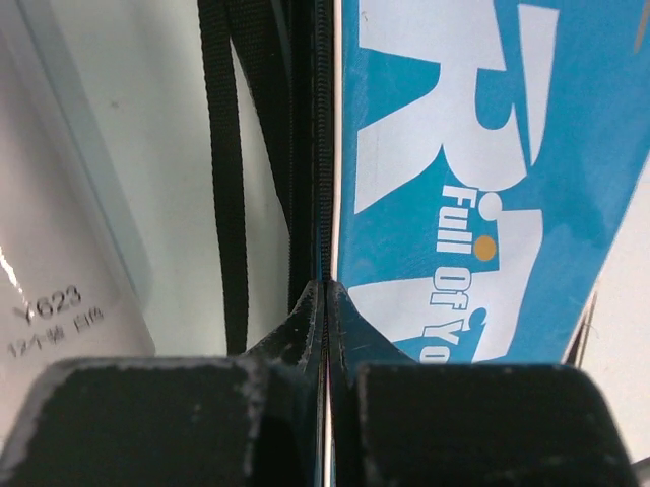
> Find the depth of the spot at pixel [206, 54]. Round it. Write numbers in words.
Eighteen centimetres
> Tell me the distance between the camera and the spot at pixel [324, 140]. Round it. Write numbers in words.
Sixteen centimetres
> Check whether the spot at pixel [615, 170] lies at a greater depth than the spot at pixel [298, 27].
Yes
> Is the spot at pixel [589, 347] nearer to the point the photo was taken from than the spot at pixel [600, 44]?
No
